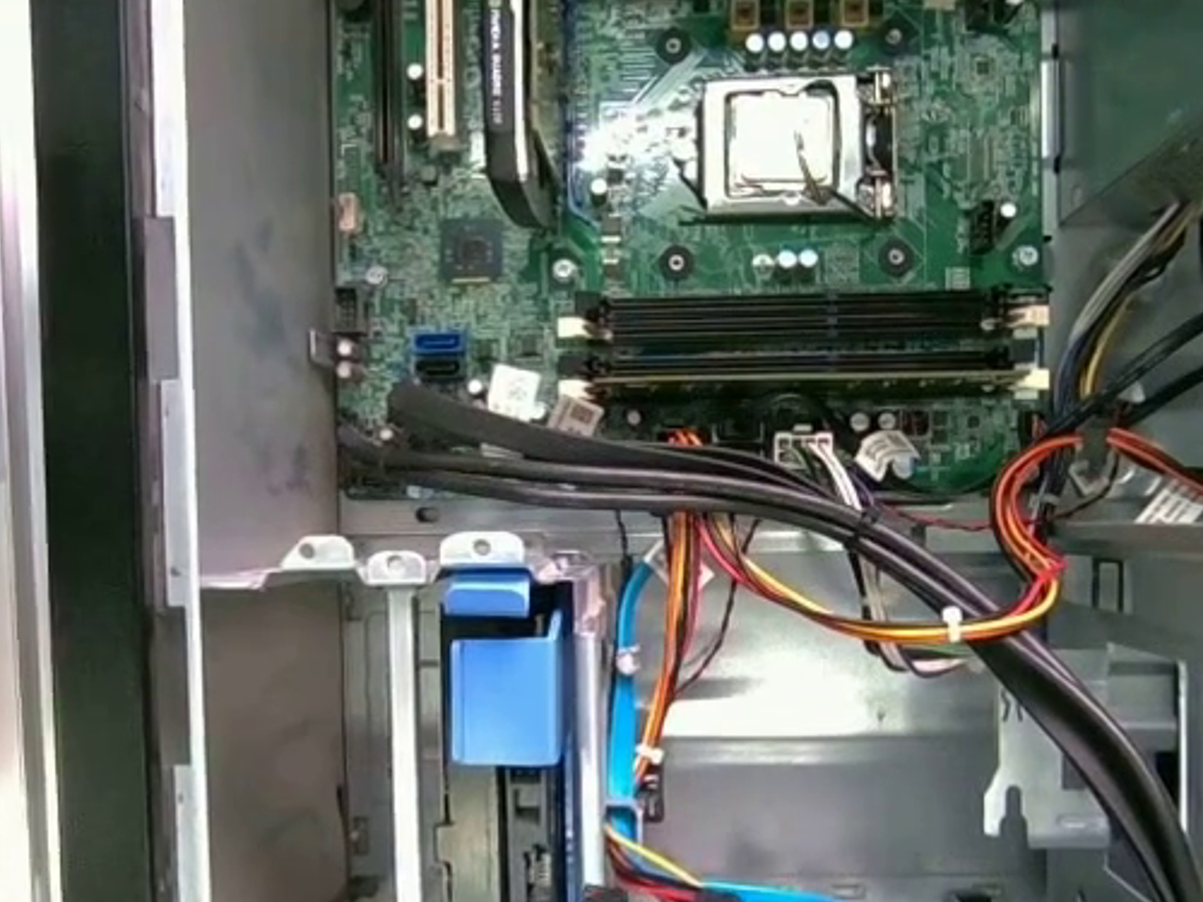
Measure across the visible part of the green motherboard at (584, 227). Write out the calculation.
Real size ≈ 24.0 cm
Edge pixels: (338, 227), (1040, 227)
Size in pixels = 1040 - 338 = 702 px
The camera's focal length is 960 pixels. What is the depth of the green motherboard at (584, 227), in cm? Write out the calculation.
Distance = focal length × real size / size in pixels = 960 × 24.0 / 702 = 32.8 cm
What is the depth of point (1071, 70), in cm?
31.8
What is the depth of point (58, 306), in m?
0.179
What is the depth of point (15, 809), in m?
0.366
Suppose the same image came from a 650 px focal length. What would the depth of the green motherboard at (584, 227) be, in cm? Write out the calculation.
Distance = focal length × real size / size in pixels = 650 × 24.0 / 702 = 22.2 cm
